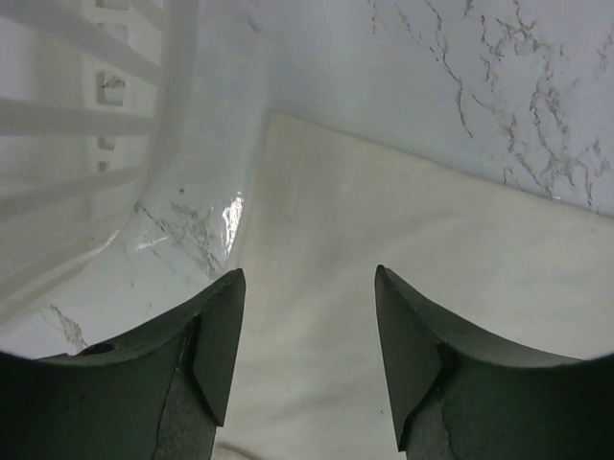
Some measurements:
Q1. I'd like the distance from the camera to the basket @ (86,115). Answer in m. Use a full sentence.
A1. The estimated depth of the basket @ (86,115) from the camera is 0.187 metres.

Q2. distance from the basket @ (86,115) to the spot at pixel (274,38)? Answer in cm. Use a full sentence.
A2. The direct distance between the basket @ (86,115) and the spot at pixel (274,38) works out to 10.2 centimetres.

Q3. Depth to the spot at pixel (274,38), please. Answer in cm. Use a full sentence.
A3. The distance from the camera to the spot at pixel (274,38) is 18.4 centimetres.

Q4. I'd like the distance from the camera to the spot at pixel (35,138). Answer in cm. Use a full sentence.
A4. From where the picture was taken, the spot at pixel (35,138) is about 17.7 centimetres away.

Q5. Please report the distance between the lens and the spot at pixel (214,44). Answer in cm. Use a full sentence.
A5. The spot at pixel (214,44) lies at roughly 18.4 centimetres from the camera.

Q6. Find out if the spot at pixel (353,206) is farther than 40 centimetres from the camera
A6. no

